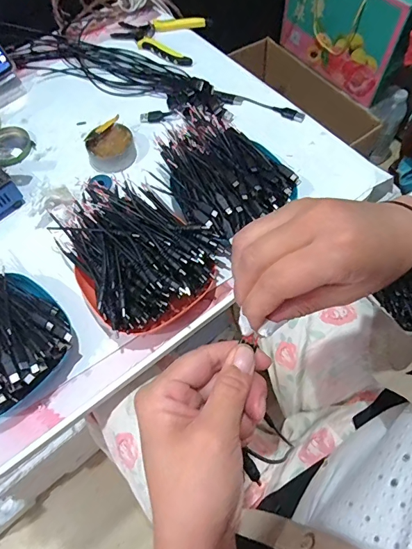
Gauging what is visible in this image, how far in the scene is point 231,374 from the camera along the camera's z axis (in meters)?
0.23

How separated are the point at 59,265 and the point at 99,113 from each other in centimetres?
25.7

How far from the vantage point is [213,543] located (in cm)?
20.3

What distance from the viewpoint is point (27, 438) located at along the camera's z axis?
1.281ft

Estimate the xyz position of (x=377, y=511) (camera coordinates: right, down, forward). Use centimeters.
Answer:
(10.3, 14.3, 24.0)

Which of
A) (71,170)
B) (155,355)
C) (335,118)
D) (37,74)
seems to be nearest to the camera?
(155,355)

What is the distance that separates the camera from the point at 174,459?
0.680ft

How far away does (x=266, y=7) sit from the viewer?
1.01 m

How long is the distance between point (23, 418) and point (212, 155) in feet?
1.15

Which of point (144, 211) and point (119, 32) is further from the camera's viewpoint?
point (119, 32)

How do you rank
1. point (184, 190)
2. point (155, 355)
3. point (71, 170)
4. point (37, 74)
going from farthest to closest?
point (37, 74) > point (71, 170) > point (184, 190) > point (155, 355)

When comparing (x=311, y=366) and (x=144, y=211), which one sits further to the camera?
(x=311, y=366)

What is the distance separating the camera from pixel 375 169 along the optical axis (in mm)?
515

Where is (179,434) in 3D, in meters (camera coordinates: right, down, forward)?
(-0.014, 0.086, 0.213)

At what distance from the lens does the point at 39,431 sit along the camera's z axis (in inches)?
15.43

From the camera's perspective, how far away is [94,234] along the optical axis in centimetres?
42.0

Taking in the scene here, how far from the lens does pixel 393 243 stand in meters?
0.24

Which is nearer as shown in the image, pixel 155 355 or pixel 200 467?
pixel 200 467

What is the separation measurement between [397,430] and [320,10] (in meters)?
0.94

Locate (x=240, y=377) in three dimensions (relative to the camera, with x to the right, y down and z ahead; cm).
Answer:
(2.0, 6.1, 23.4)

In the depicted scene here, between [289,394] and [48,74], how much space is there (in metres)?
0.61

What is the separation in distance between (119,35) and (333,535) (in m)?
0.74

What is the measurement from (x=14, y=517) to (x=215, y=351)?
796 mm
